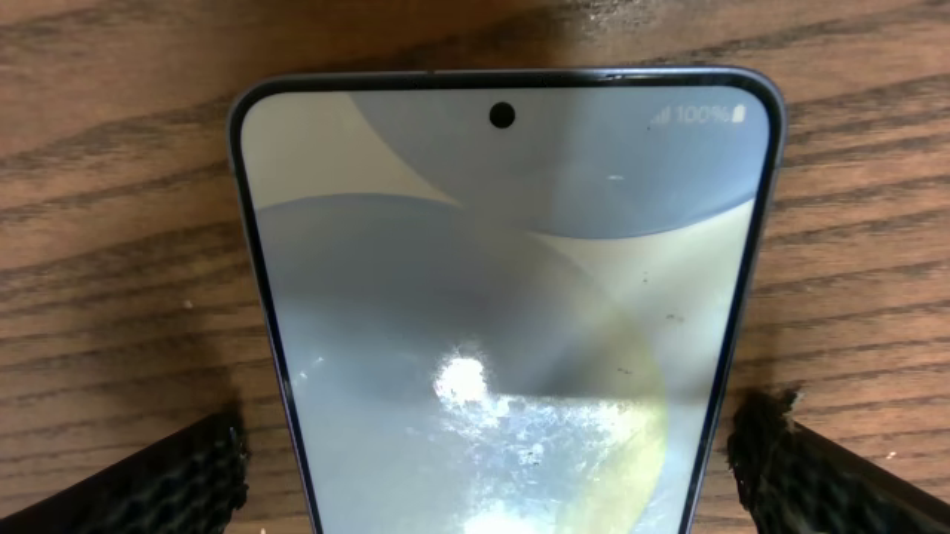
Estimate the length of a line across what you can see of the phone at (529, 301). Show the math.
True size ~ 7.5 cm
Edges: (261, 301), (742, 301)
Apparent size = 742 - 261 = 481 px
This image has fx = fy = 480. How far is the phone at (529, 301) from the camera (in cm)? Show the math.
Depth = focal length * true size / apparent size = 480 * 7.5 / 481 = 7.5 cm
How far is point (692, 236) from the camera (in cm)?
7.0
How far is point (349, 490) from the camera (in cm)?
9.2
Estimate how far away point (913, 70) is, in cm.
6.9
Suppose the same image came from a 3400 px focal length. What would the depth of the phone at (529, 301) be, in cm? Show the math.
Depth = focal length * true size / apparent size = 3400 * 7.5 / 481 = 53.0 cm
